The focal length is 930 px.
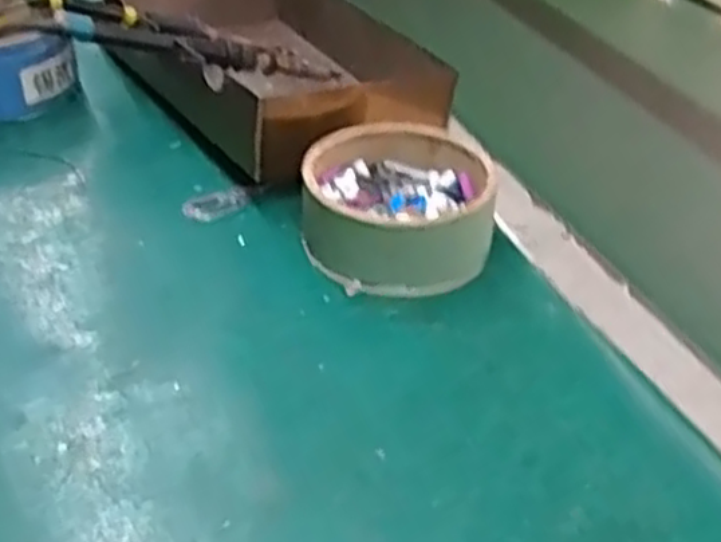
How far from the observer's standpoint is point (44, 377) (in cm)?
49.8

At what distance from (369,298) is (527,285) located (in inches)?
3.95

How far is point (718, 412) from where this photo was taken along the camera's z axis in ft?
1.605

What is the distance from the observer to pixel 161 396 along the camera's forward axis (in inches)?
19.32

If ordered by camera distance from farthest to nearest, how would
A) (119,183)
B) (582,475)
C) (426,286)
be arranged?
(119,183) > (426,286) > (582,475)

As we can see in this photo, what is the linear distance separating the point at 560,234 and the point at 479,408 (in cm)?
17.9

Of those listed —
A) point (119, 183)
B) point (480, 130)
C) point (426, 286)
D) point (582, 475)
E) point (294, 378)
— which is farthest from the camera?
point (480, 130)

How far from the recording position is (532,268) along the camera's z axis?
1.943 feet

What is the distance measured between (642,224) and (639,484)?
61.3 centimetres

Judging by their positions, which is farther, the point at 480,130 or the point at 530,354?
the point at 480,130

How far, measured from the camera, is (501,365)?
1.713 ft

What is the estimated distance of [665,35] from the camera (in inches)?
44.80

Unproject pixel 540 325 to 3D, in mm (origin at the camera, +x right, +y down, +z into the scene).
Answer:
(107, 32, 547)

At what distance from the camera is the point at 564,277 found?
58.5 cm

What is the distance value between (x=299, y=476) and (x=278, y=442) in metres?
0.027

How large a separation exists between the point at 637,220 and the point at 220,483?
0.705m

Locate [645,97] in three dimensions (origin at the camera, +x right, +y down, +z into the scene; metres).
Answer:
(0.258, -0.157, 0.838)

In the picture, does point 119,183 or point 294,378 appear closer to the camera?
point 294,378

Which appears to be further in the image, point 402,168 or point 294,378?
point 402,168

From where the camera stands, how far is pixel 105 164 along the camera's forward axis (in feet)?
2.367

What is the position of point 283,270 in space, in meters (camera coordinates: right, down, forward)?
(-0.049, 0.000, 0.592)

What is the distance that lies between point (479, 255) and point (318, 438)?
7.11 inches

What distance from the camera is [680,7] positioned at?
1111 mm
